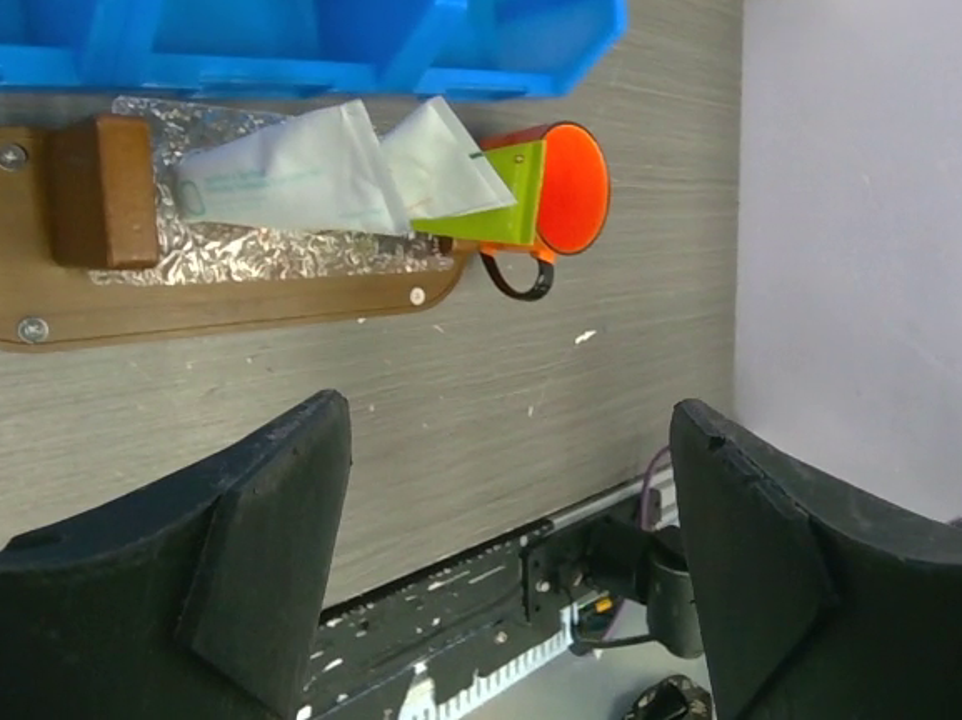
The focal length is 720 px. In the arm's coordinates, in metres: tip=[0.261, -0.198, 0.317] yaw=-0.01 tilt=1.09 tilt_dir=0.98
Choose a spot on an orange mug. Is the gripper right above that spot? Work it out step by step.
Orange mug: at (571, 212)
Spot straight below the gripper: (90, 348)
Gap right in the picture: about 0.295 m
Gap up in the picture: about 0.085 m
Picture right, in the arm's axes = (cos(yaw), sin(yaw)) = (cos(-0.01), sin(-0.01)) = (1.000, -0.010)
Picture up, in the arm's axes = (-sin(yaw), cos(yaw)) = (0.010, 1.000)
Move = gap right * picture right + gap up * picture up = 0.295 * (1.000, -0.010) + 0.085 * (0.010, 1.000) = (0.296, 0.082) m
Goal = tip + move = (0.261, -0.198) + (0.296, 0.082) = (0.557, -0.116) m
Length of the move = sqrt(0.296^2 + 0.082^2) = 0.307 m
Lined up (within 0.02 m)? 0.307 >= 0.02, so no
